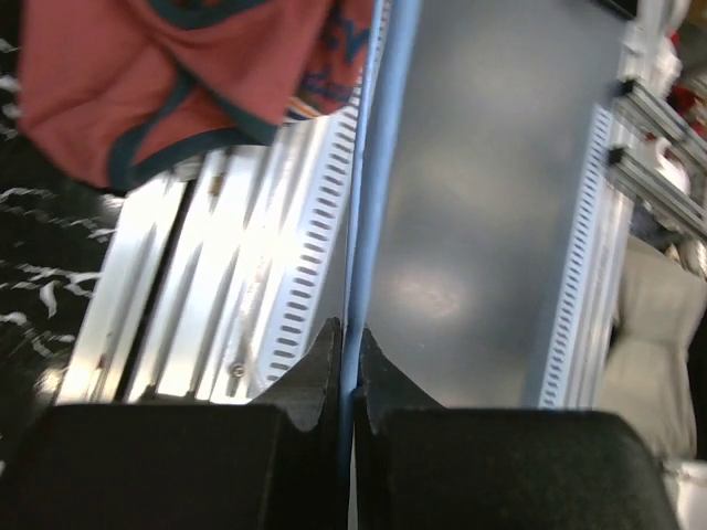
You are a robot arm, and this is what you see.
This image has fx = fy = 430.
The point at <561, 103>: how much farther than the point at <240, 64> (centimetres)? A rough figure will do. Digits only.
Answer: 27
Camera distance of the point at <28, 286> (centimetres)? A rough figure will do. Digits only.
Answer: 29
Let me know the depth of the point at <625, 444>. Answer in centimetres. A rough figure will do. Digits only.
Answer: 3
